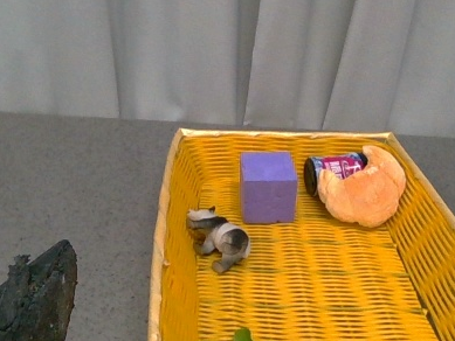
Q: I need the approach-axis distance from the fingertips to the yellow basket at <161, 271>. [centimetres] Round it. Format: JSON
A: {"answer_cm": 20}
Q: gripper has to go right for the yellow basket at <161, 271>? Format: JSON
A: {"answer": false}
